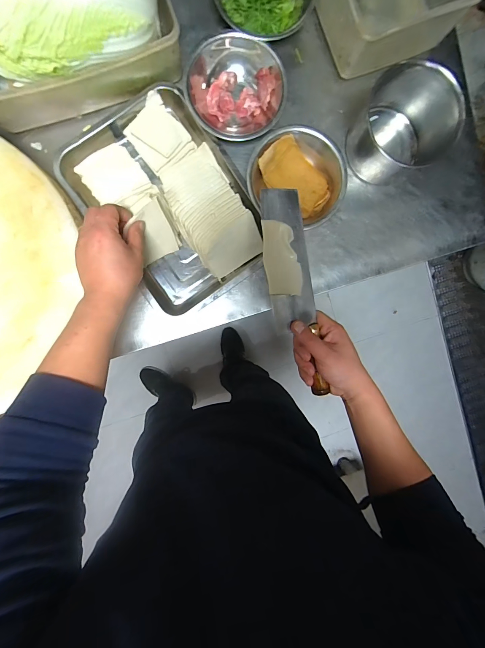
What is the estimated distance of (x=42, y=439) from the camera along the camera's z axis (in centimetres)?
30.0

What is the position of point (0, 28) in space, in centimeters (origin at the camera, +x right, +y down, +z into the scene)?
(-29.0, -35.3, 35.5)

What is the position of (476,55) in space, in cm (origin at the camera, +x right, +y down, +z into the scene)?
(100.3, -114.9, 126.8)

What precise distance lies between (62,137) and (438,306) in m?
1.606

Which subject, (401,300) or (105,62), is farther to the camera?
(401,300)

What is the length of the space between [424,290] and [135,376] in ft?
4.552

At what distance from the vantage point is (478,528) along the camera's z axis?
166.8 centimetres

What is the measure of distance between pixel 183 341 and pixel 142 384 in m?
0.260

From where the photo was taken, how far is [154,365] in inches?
53.12

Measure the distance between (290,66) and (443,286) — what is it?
52.14 inches

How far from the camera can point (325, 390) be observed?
449 millimetres

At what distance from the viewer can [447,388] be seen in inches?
59.70

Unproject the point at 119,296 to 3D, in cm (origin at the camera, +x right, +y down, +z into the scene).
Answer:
(-16.1, -3.6, 38.9)

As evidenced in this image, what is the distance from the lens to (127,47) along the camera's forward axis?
16.35 inches

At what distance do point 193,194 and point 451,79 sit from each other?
0.421m

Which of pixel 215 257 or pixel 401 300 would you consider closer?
pixel 215 257

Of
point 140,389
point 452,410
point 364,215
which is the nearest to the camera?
point 364,215

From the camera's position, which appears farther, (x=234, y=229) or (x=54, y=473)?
(x=234, y=229)

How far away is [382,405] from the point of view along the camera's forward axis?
0.417 meters

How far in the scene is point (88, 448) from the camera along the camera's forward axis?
334mm

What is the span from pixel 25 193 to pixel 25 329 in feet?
0.670

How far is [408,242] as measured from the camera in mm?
595

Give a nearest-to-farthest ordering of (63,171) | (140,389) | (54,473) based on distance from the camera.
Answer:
(54,473) < (63,171) < (140,389)
